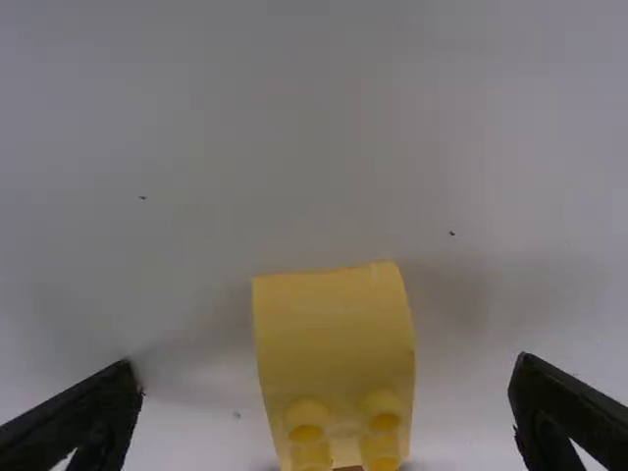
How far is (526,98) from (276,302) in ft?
0.204

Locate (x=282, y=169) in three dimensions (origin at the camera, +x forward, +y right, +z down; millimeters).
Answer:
(73, -8, -13)

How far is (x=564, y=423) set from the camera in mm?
74

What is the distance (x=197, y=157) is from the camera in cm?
7.0

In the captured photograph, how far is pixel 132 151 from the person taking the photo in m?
0.069

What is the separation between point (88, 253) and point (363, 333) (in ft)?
0.193

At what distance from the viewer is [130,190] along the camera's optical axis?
0.238 feet

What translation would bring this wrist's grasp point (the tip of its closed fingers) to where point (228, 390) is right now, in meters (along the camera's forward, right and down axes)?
(0.011, -0.027, 0.007)

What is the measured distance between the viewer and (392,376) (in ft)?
0.254

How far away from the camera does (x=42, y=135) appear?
0.215ft

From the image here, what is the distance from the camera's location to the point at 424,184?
0.256ft

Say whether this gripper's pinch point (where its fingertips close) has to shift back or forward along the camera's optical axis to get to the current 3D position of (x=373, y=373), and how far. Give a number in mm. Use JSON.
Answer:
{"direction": "back", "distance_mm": 18}

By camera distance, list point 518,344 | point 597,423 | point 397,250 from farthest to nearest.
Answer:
1. point 518,344
2. point 397,250
3. point 597,423

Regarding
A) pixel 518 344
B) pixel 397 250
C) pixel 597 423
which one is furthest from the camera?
pixel 518 344

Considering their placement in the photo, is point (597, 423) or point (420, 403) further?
point (420, 403)

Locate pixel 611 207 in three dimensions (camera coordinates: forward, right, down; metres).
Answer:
(0.085, 0.065, -0.007)

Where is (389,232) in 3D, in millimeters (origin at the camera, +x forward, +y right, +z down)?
(83, 14, -2)

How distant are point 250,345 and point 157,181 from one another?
0.156 ft

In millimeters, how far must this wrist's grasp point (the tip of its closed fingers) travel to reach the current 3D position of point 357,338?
24

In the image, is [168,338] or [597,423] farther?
[168,338]

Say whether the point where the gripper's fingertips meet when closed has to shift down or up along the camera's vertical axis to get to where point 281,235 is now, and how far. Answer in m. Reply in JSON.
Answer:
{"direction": "up", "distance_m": 0.035}

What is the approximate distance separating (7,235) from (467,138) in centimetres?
9.2

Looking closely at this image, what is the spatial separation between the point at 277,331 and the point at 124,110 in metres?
0.049

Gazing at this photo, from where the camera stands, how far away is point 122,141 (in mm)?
67

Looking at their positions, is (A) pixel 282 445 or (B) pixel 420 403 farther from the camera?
(B) pixel 420 403

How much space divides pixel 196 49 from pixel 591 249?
0.096 metres

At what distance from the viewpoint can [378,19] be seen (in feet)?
0.201
